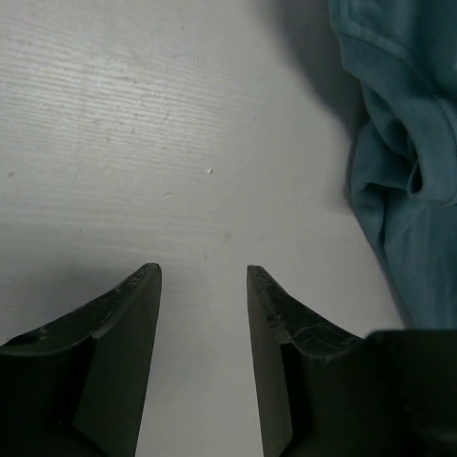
fingertip distance (the blue cloth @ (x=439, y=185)) (millimetres): 160
